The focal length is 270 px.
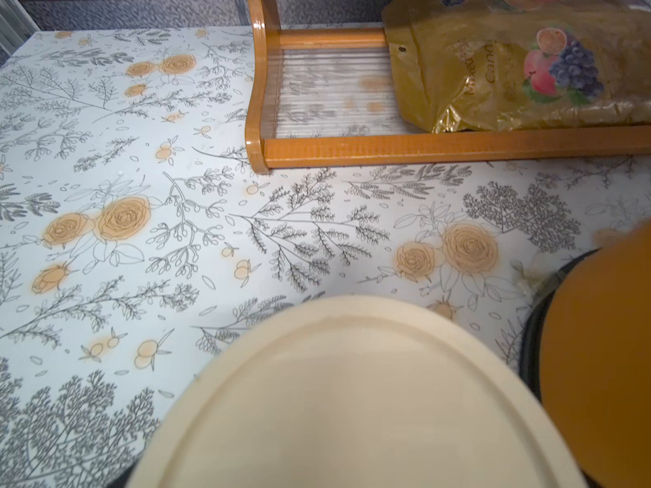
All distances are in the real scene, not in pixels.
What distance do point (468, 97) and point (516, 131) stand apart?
47 mm

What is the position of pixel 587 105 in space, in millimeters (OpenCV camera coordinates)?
(211, -104, 203)

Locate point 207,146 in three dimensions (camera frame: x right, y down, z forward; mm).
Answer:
(-106, -83, 258)

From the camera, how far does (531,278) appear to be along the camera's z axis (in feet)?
0.578

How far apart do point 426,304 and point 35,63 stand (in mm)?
486

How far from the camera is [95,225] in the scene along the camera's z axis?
222mm

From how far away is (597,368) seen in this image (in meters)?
0.106

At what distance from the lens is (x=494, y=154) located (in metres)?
0.206

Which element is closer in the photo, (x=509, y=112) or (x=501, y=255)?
(x=501, y=255)

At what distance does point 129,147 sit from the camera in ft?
0.862

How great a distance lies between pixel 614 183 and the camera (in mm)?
209

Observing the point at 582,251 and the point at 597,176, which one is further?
the point at 597,176

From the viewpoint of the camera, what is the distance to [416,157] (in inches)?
8.22

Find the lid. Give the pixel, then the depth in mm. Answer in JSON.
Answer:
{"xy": [352, 400], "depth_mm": 59}

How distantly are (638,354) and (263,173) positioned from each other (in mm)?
231

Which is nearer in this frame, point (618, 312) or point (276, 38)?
point (618, 312)

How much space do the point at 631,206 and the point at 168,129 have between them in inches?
15.90

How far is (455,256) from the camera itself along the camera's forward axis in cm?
18.8
